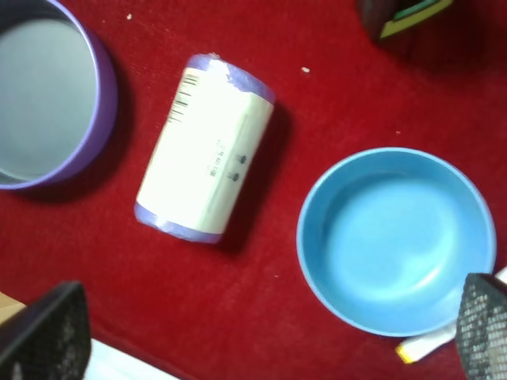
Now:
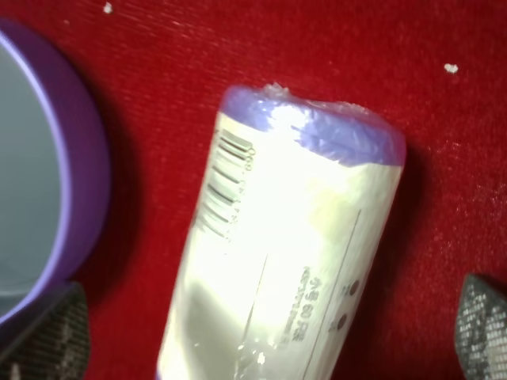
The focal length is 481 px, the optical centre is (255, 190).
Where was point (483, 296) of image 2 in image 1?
on the gripper
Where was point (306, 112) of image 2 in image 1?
[225, 63]
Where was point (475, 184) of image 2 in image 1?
[315, 131]
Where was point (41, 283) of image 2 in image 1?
[71, 155]
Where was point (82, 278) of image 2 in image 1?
[86, 174]
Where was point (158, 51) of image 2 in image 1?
[154, 44]
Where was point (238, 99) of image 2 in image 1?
[196, 58]
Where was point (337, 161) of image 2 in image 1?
[237, 88]
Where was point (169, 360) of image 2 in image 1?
[142, 191]
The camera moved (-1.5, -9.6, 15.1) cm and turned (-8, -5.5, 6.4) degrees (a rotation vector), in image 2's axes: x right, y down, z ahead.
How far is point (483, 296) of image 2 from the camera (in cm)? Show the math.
In image 1: it moves with the camera, so can't triangulate
Depth ≈ 11.5 cm
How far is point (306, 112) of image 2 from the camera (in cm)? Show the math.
In image 1: (225, 63)
Lens distortion: small
Corrected for the turn = (225, 63) rotated by (8, 5.5, -6.4) degrees = (252, -10)
Shift in y = -10 - 112 = -122 px
Pixels from centre = -10 - 190 = -200 px
Depth = (focal length × move down - pixels from centre × move ahead) / shift = (481 × (-9.6) - (-200) × 15.1) / (-122) = (-4617.6 - (-3020)) / (-122) = -1597.6 / (-122) = 13.1 cm
